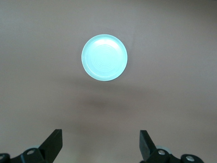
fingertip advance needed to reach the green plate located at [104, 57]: 39 centimeters
